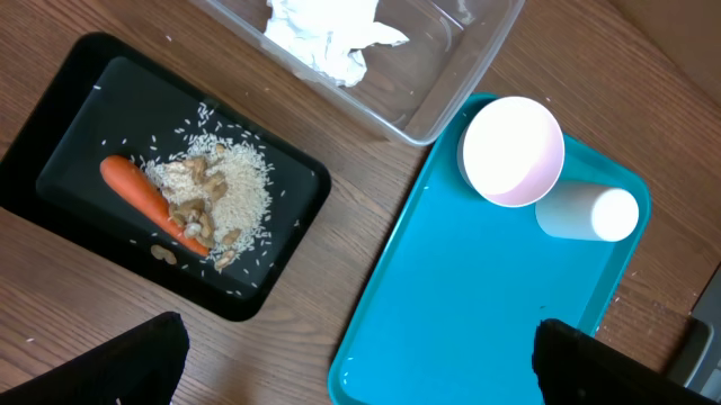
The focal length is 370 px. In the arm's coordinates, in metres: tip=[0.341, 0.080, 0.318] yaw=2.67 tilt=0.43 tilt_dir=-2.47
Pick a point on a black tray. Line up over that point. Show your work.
Black tray: pixel (116, 99)
Where the gripper would land: (308, 215)
Gap right in the image: about -0.195 m
Gap up in the image: about 0.120 m
Image right, in the arm's axes = (cos(yaw), sin(yaw)) = (cos(2.67), sin(2.67)) = (-0.891, 0.454)
Image up, in the arm's axes = (-sin(yaw), cos(yaw)) = (-0.454, -0.891)
Move = gap right * image right + gap up * image up = -0.195 * (-0.891, 0.454) + 0.120 * (-0.454, -0.891) = (0.119, -0.195) m
New position = tip + move = (0.341, 0.080) + (0.119, -0.195) = (0.460, -0.115) m
Distance to move = sqrt(0.119^2 + (-0.195)^2) = 0.228 m
Lined up before the move (within 0.02 m)? 0.228 >= 0.02, so no
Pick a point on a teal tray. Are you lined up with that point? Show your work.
Teal tray: pixel (477, 276)
Where the gripper would land: (308, 215)
Gap right in the image: about 0.206 m
Gap up in the image: about -0.078 m
Image right, in the arm's axes = (cos(yaw), sin(yaw)) = (cos(2.67), sin(2.67)) = (-0.891, 0.454)
Image up, in the arm's axes = (-sin(yaw), cos(yaw)) = (-0.454, -0.891)
Move = gap right * image right + gap up * image up = 0.206 * (-0.891, 0.454) + (-0.078) * (-0.454, -0.891) = (-0.148, 0.163) m
New position = tip + move = (0.341, 0.080) + (-0.148, 0.163) = (0.193, 0.243) m
Distance to move = sqrt((-0.148)^2 + 0.163^2) = 0.220 m
Lined up (within 0.02 m)? 0.220 >= 0.02, so no
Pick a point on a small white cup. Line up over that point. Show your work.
Small white cup: pixel (587, 212)
Where the gripper would land: (308, 215)
Gap right in the image: about 0.290 m
Gap up in the image: about 0.009 m
Image right, in the arm's axes = (cos(yaw), sin(yaw)) = (cos(2.67), sin(2.67)) = (-0.891, 0.454)
Image up, in the arm's axes = (-sin(yaw), cos(yaw)) = (-0.454, -0.891)
Move = gap right * image right + gap up * image up = 0.290 * (-0.891, 0.454) + 0.009 * (-0.454, -0.891) = (-0.262, 0.124) m
New position = tip + move = (0.341, 0.080) + (-0.262, 0.124) = (0.079, 0.204) m
Distance to move = sqrt((-0.262)^2 + 0.124^2) = 0.290 m
Lined up before the move (within 0.02 m)? 0.290 >= 0.02, so no
